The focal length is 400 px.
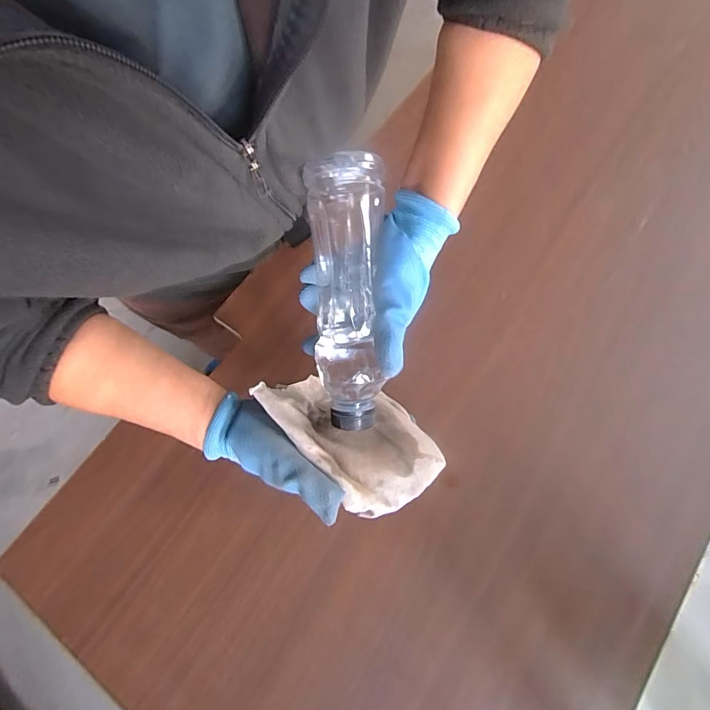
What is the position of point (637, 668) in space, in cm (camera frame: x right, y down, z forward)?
(26.5, 29.4, 37.6)

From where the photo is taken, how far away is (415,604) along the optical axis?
0.396m

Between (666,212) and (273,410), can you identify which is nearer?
(273,410)

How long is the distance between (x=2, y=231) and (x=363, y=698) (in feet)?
1.480

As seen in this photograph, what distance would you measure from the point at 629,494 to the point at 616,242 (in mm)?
304

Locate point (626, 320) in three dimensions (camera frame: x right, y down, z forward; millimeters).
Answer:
(319, -40, 471)

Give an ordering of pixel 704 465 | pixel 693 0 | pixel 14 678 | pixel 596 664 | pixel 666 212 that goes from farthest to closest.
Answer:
pixel 14 678
pixel 693 0
pixel 666 212
pixel 704 465
pixel 596 664

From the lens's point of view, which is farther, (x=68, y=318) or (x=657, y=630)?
(x=657, y=630)

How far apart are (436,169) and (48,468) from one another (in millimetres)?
1549

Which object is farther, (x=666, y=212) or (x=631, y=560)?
(x=666, y=212)

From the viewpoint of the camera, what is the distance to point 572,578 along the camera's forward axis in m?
0.396

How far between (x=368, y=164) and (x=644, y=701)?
0.541 metres

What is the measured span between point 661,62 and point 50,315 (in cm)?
86.3

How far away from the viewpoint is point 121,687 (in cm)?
38.3

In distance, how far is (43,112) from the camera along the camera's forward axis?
15.9cm

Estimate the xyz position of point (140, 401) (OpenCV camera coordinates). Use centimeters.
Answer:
(-17.5, 3.8, 32.9)

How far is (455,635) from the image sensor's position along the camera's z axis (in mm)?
387

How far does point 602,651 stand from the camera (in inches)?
14.88

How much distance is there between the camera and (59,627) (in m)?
0.402

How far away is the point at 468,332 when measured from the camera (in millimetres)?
485

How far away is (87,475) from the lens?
0.444 meters

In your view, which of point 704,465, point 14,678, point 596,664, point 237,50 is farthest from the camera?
point 14,678

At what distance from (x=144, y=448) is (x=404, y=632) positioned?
0.331 m
